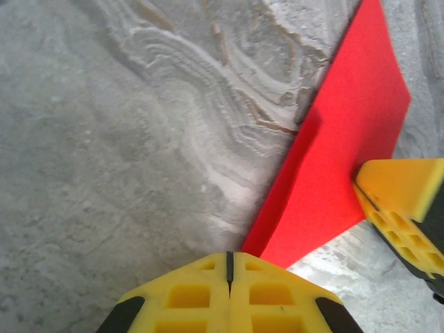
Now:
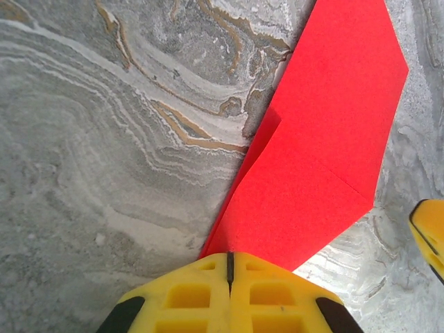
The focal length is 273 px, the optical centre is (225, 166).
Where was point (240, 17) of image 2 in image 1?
[294, 32]
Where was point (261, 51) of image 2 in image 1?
[308, 58]
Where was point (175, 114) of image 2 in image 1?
[252, 101]
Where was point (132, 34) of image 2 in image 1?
[228, 41]
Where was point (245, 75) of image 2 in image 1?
[297, 76]
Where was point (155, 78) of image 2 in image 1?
[241, 73]
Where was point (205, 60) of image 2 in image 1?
[271, 63]
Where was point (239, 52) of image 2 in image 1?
[293, 58]
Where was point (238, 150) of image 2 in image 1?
[291, 133]
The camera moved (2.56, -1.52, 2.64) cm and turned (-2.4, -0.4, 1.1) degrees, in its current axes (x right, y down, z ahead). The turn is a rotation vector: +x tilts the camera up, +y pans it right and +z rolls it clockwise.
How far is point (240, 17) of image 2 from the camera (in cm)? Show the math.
Match in image 1: (294, 32)
Lens distortion: small
Without the rotation = (294, 32) rotated by (2.4, 0.4, -1.1) degrees = (295, 16)
Parallax in x = 295 - 240 = 55 px
Pixels from centre = 295 - 225 = 70 px
Depth = (focal length * move right - pixels from centre * move ahead) / parallax = (273 * 2.56 - 70 * 2.64) / 55 = (698.88 - 184.8) / 55 = 514.08 / 55 = 9.3 cm
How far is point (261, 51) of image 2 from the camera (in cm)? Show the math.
Match in image 1: (308, 58)
Lens distortion: small
Without the rotation = (308, 58) rotated by (2.4, 0.4, -1.1) degrees = (309, 43)
Parallax in x = 309 - 261 = 48 px
Pixels from centre = 309 - 225 = 84 px
Depth = (focal length * move right - pixels from centre * move ahead) / parallax = (273 * 2.56 - 84 * 2.64) / 48 = (698.88 - 221.76) / 48 = 477.12 / 48 = 9.9 cm
